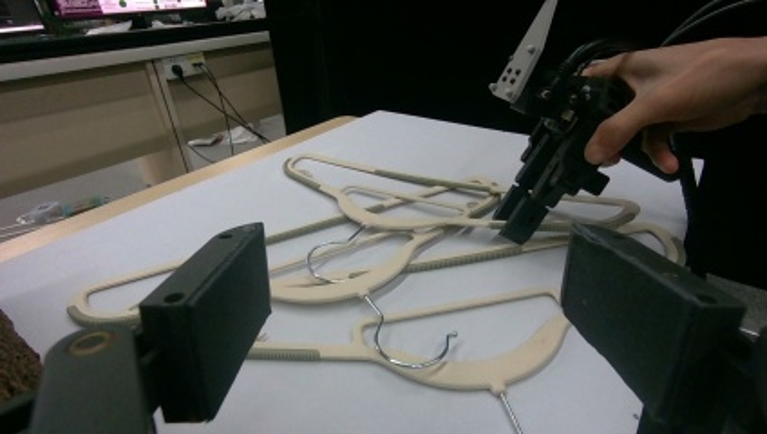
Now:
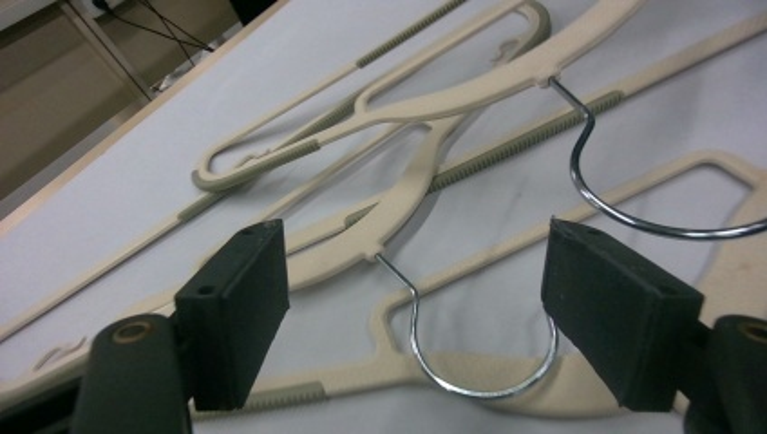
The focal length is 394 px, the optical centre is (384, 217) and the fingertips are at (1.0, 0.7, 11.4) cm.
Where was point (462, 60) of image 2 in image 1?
[440, 205]
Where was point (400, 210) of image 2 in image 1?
[382, 277]
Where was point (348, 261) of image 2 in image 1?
[346, 295]
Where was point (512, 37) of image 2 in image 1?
[476, 201]
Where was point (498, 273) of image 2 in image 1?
[428, 321]
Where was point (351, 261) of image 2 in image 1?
[348, 295]
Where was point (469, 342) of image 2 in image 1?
[404, 347]
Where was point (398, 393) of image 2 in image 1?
[360, 364]
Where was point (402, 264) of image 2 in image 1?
[378, 305]
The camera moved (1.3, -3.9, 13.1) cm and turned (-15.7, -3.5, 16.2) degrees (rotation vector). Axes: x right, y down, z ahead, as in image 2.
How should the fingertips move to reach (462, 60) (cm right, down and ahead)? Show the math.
In image 1: (440, 205)
Lens distortion: small, but the point shifts too little to triangulate reliably
Depth ≈ 26.3 cm
Right of the camera = (x - centre x) × depth / focal length = (462 - 384) × 26.3 / 394 = 5.2 cm
Down from the camera = (y - centre y) × depth / focal length = (60 - 217) × 26.3 / 394 = -10.5 cm
From the fingertips = (right, down, depth) - fingertips = (5.2, -10.5, 26.3) - (1.0, 0.7, 11.4) = (4.2, -11.2, 14.9) cm
Is that point where the fingertips would close? no
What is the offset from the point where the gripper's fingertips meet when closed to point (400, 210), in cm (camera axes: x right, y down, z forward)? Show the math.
In image 1: (382, 277)
Lens distortion: small
Without the rotation = (382, 277) rotated by (15.7, 3.5, -16.2) degrees = (407, 165)
Shift in y = 165 - 210 = -45 px
Pixels from centre = 165 - 217 = -52 px
Depth = (focal length × move down - pixels from centre × move ahead) / shift = (394 × (-3.9) - (-52) × 13.1) / (-45) = (-1536.6 - (-681.2)) / (-45) = -855.4 / (-45) = 19.0 cm
Right of the camera = (x - centre x) × depth / focal length = (400 - 384) × 19.0 / 394 = 0.8 cm
Down from the camera = (y - centre y) × depth / focal length = (210 - 217) × 19.0 / 394 = -0.3 cm
From the fingertips = (right, down, depth) - fingertips = (0.8, -0.3, 19.0) - (1.0, 0.7, 11.4) = (-0.2, -1.0, 7.6) cm
Is that point where the fingertips would close? no
